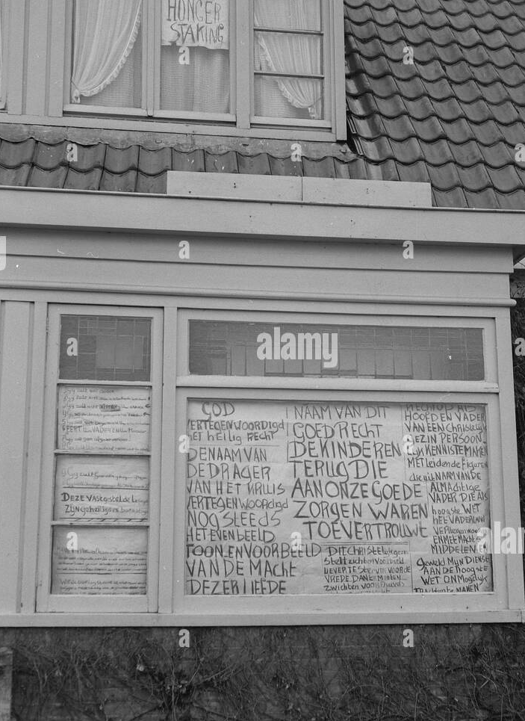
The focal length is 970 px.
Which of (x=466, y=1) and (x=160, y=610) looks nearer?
(x=160, y=610)

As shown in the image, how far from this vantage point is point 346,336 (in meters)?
6.87

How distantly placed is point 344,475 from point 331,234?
168 centimetres

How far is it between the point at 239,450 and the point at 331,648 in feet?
4.80

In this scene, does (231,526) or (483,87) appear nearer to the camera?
(231,526)

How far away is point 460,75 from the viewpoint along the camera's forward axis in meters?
8.51

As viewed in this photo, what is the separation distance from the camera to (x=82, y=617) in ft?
20.4

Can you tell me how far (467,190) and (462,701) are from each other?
12.4ft

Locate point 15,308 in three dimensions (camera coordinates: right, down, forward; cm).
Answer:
(-167, -35, 660)

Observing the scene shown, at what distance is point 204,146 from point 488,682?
4.46m

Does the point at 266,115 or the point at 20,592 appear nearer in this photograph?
the point at 20,592

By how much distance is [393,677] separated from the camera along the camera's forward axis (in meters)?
6.43

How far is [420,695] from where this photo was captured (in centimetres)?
644

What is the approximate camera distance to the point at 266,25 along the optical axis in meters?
7.97

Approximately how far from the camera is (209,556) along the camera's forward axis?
6473 mm

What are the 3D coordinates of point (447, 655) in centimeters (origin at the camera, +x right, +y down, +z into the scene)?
(126, 201, 650)

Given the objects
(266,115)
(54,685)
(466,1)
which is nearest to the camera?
(54,685)

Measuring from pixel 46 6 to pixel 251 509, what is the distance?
168 inches

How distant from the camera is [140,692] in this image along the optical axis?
624cm

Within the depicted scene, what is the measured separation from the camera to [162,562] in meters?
6.35

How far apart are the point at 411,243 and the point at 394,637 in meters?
2.75

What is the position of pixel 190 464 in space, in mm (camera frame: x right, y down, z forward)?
(-484, 703, 6551)

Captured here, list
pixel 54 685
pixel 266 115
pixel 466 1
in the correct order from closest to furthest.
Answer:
pixel 54 685 < pixel 266 115 < pixel 466 1
